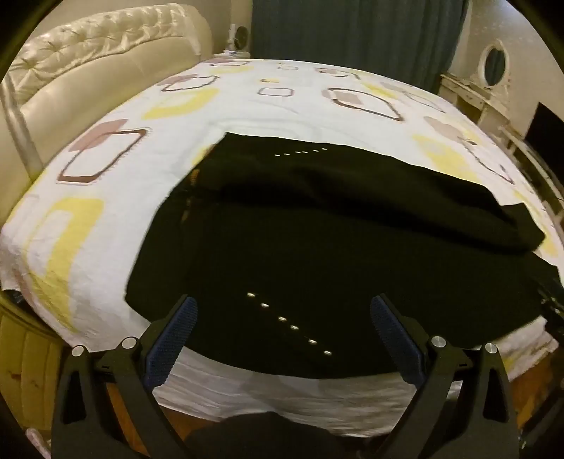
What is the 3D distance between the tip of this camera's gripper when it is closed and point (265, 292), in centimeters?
6.7

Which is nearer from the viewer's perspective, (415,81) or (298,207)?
(298,207)

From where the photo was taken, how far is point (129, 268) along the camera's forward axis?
204mm

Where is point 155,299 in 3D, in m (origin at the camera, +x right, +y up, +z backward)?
(-0.123, -0.061, -0.173)

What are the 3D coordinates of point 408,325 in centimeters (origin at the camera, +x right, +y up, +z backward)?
(5.4, -3.9, -7.7)

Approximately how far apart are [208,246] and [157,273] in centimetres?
6.4

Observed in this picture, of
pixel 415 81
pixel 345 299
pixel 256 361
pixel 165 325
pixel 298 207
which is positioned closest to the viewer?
pixel 165 325

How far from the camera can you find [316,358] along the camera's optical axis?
15.2cm

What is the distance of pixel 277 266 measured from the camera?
21.3 cm

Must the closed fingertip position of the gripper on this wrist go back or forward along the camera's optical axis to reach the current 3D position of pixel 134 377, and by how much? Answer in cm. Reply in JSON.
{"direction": "back", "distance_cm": 8.5}

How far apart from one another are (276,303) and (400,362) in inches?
5.04

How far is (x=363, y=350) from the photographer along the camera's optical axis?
0.510 feet

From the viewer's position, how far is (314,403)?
12.8 cm

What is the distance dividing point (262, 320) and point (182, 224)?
15.2 centimetres

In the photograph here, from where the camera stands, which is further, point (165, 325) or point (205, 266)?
point (205, 266)

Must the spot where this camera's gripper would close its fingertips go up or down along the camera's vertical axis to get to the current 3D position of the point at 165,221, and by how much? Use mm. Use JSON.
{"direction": "up", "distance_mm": 53}

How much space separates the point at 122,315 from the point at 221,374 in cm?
12.4

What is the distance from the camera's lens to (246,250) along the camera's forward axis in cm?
22.2

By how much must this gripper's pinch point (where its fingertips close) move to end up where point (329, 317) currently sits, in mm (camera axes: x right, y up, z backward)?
(39, -36, -47)

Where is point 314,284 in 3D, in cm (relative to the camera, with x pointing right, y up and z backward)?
(2.9, -4.6, -20.1)

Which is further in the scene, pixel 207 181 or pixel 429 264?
pixel 207 181

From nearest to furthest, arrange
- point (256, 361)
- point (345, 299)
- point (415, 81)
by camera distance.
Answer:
point (256, 361) < point (345, 299) < point (415, 81)

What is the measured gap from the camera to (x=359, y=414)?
0.390ft

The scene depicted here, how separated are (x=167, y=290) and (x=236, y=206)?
0.427 ft

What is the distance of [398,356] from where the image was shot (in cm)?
7.4

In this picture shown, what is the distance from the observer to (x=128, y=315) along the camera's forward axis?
166 millimetres

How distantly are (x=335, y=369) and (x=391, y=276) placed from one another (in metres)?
0.112
